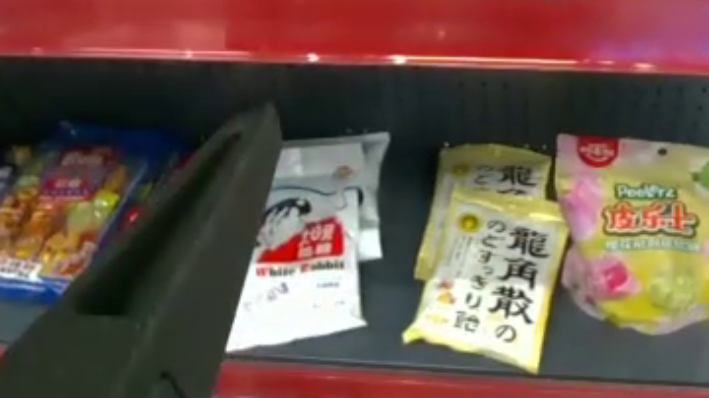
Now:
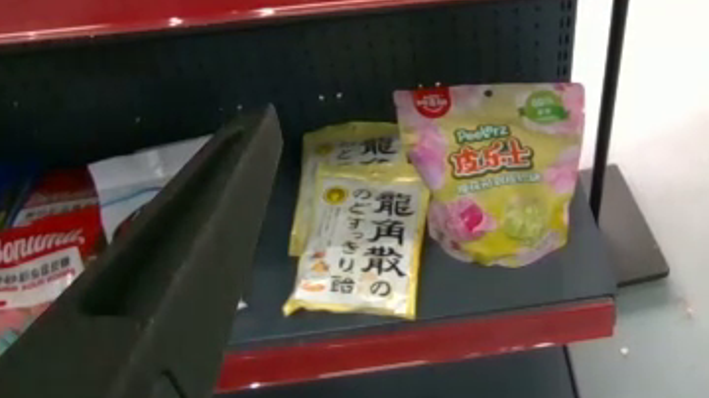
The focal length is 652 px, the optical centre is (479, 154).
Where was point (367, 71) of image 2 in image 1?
[519, 100]
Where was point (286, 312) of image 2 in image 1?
[405, 339]
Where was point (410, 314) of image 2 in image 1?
[533, 366]
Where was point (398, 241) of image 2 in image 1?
[529, 284]
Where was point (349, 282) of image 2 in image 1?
[474, 321]
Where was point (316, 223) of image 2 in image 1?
[446, 249]
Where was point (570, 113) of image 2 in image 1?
out of view
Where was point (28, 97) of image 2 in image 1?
[188, 77]
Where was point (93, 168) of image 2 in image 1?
hidden
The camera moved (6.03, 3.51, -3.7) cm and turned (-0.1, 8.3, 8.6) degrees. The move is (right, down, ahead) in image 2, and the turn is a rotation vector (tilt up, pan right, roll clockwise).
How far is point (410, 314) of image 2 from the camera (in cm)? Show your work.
Same point in image 1: (533, 366)
Lens distortion: small
With the camera's turn undone = (533, 366) rotated by (0.1, -8.3, -8.6) degrees = (470, 360)
Shift in x = 470 − 410 = 60 px
Pixels from centre = 470 − 479 = -9 px
Depth = (focal length × move right − pixels from centre × move ahead) ÷ shift = (652 × 6.03 − (-9) × (-3.7)) ÷ 60 = (3931.56 − 33.3) ÷ 60 = 3898.26 ÷ 60 = 65.0 cm
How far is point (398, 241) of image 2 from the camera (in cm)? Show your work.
Same point in image 1: (529, 284)
Lens distortion: small
With the camera's turn undone = (529, 284) rotated by (0.1, -8.3, -8.6) degrees = (453, 281)
Shift in x = 453 − 398 = 55 px
Pixels from centre = 453 − 479 = -26 px
Depth = (focal length × move right − pixels from centre × move ahead) ÷ shift = (652 × 6.03 − (-26) × (-3.7)) ÷ 55 = (3931.56 − 96.2) ÷ 55 = 3835.36 ÷ 55 = 69.7 cm
